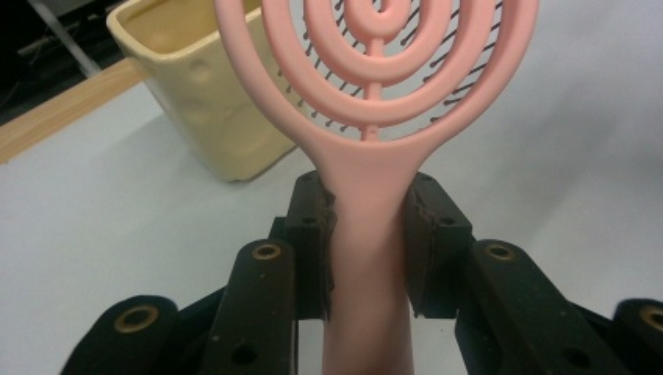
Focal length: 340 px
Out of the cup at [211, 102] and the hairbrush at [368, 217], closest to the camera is the hairbrush.
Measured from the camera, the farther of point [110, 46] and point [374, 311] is point [110, 46].
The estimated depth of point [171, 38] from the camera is 22.6 cm.
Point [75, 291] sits 22.1 cm from the camera.
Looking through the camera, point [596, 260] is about 19.5 cm away.
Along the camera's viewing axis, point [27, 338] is 20.7 cm out.
